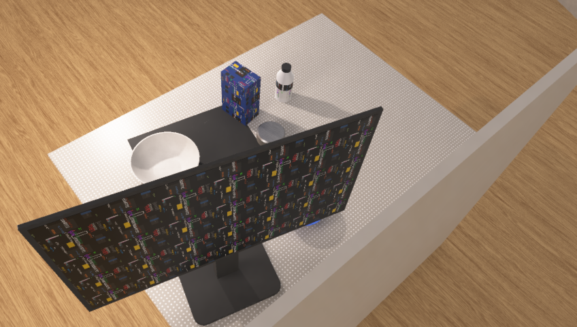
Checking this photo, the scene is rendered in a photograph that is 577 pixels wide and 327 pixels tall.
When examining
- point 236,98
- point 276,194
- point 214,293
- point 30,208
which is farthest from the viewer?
point 30,208

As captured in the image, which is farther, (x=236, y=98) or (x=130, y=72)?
(x=130, y=72)

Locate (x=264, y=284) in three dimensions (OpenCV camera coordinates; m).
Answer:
(-0.059, 0.294, 1.124)

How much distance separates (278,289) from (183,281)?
0.230 m

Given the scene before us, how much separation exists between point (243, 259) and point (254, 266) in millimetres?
32

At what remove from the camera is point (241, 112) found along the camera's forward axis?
1371 millimetres

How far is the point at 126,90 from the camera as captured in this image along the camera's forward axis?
7.459 feet

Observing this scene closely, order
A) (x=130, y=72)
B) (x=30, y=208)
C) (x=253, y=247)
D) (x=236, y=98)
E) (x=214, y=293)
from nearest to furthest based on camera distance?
1. (x=214, y=293)
2. (x=253, y=247)
3. (x=236, y=98)
4. (x=30, y=208)
5. (x=130, y=72)

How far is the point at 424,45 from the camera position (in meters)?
2.665

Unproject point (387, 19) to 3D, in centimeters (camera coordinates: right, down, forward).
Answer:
(59.4, -86.3, 277.3)

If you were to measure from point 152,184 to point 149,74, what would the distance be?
1806mm

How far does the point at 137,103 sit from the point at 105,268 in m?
1.553

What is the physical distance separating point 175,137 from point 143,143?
0.289 feet

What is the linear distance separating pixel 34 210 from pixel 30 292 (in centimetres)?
34.6

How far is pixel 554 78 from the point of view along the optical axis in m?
0.807

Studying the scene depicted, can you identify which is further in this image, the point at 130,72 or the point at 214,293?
the point at 130,72

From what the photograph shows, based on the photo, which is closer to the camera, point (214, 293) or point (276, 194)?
point (276, 194)

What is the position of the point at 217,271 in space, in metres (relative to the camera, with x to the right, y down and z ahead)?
(-0.167, 0.253, 1.083)

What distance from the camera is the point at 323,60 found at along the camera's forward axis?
63.22 inches

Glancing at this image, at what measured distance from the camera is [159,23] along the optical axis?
8.443 feet

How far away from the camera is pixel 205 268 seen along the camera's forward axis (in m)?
1.133

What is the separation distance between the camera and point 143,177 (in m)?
1.252

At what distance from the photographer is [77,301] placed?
5.525 feet
